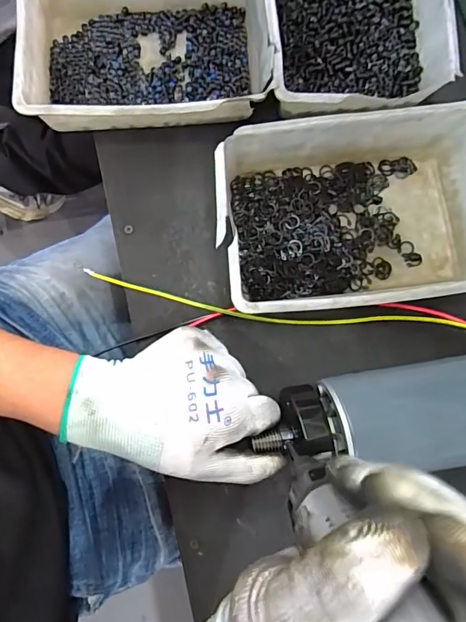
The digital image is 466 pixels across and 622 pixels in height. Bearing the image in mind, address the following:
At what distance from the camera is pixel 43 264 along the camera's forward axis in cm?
54.7

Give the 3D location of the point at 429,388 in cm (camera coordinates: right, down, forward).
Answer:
(12.9, 5.3, 31.9)

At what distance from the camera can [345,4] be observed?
1.345 ft

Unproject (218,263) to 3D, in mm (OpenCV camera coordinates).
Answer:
(-15, -39, 367)

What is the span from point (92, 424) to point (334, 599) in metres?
0.20

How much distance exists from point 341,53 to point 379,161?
9.9 cm

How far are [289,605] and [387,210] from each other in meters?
0.33

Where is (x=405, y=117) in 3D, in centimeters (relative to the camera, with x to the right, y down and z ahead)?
(12.6, -14.5, 35.6)

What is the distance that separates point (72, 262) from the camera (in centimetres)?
54.5

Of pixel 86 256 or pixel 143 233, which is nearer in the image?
pixel 143 233

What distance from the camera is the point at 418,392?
318mm

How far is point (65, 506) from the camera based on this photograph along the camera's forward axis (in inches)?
15.46

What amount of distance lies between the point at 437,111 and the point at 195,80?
198 millimetres

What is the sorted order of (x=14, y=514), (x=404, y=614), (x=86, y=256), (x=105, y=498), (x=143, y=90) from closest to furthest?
(x=404, y=614), (x=14, y=514), (x=143, y=90), (x=105, y=498), (x=86, y=256)

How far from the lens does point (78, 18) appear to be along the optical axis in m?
0.39

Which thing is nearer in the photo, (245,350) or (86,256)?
(245,350)

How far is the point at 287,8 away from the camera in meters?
0.40

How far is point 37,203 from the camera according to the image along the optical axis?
87.9 cm

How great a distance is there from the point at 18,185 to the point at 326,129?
0.65 metres

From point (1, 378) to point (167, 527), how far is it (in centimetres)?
25.6

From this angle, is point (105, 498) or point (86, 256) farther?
point (86, 256)

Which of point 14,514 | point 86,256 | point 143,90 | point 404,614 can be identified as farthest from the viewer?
point 86,256

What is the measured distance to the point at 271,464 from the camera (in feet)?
1.00
